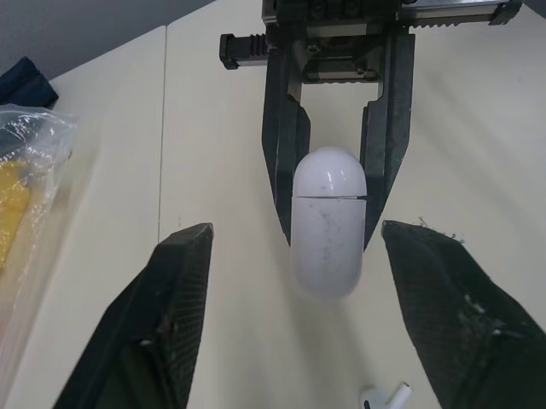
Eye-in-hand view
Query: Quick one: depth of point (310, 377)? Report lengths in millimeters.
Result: around 210 millimeters
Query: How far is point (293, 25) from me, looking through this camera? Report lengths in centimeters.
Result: around 11.7 centimeters
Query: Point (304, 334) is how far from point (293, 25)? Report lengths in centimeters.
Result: around 18.6 centimeters
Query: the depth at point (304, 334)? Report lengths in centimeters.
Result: around 22.5 centimeters
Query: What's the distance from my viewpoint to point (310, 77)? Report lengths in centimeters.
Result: around 14.2 centimeters
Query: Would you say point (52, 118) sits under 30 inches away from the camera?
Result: yes
